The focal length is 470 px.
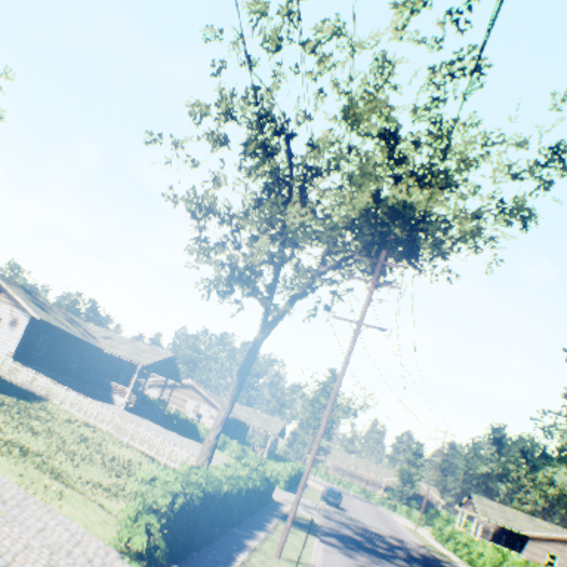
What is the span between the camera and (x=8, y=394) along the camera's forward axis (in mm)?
20847

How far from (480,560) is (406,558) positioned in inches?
511

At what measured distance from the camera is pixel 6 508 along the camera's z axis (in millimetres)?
9108

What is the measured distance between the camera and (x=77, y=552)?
8.85m

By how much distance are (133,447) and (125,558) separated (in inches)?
615

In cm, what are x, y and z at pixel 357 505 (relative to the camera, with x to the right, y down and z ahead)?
(905, 2809, 5852)

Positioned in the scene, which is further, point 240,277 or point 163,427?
point 163,427

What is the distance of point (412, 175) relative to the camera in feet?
59.6

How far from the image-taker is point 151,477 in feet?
35.3

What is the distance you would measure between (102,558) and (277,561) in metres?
7.74

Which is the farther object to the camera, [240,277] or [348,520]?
[348,520]

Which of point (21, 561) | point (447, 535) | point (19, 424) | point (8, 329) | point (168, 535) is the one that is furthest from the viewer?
point (447, 535)

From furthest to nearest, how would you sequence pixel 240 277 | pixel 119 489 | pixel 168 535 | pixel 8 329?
pixel 8 329
pixel 240 277
pixel 119 489
pixel 168 535

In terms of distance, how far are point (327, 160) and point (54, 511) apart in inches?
696

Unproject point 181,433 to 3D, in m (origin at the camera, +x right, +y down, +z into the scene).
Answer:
(-10.61, 15.57, 46.41)

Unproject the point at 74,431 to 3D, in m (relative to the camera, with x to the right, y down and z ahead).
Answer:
(-9.99, 7.11, 20.76)

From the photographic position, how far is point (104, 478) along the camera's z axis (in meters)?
16.3

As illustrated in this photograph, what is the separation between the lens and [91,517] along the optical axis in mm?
11185

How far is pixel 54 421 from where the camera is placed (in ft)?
66.6

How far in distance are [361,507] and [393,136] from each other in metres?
52.3

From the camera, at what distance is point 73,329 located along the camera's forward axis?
3748 cm

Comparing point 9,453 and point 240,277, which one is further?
point 240,277

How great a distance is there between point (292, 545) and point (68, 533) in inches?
460
